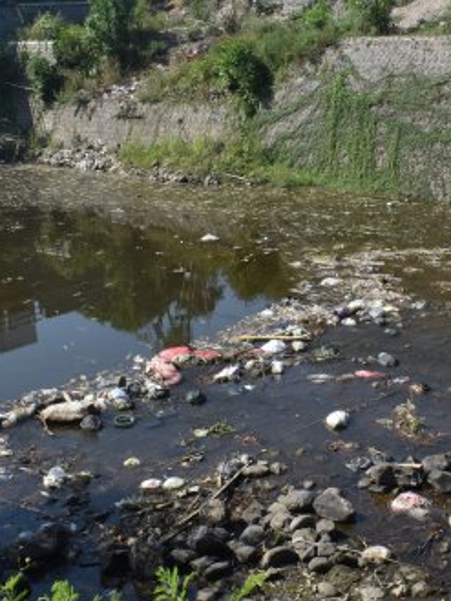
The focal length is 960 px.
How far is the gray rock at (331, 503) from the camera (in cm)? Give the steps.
Endpoints: (312, 505), (353, 505)
True size ≈ 30.6 cm
Size in pixels = 353 − 312 = 41 px
Depth = focal length × true size / size in pixels = 960 × 30.6 / 41 = 716.5 cm
